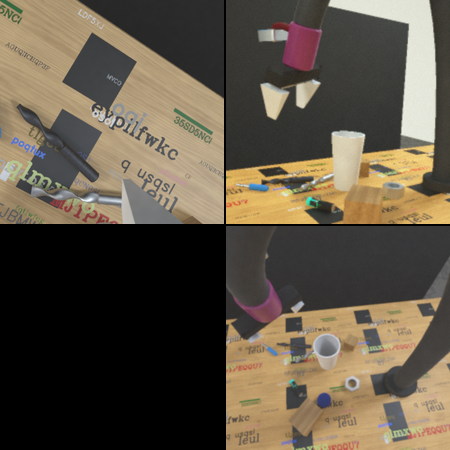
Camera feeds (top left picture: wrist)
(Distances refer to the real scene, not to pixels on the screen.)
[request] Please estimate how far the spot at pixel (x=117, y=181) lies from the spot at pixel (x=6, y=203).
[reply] 118 mm
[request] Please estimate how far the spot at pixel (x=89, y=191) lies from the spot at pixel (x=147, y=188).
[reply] 66 mm
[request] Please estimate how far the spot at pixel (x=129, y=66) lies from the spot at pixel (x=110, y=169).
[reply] 115 mm
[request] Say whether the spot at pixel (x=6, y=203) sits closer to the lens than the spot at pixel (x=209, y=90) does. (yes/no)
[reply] yes
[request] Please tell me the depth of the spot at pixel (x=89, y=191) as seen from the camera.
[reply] 292 mm
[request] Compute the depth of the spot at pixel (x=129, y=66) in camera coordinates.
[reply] 304 mm
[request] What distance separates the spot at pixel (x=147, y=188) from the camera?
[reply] 312 mm
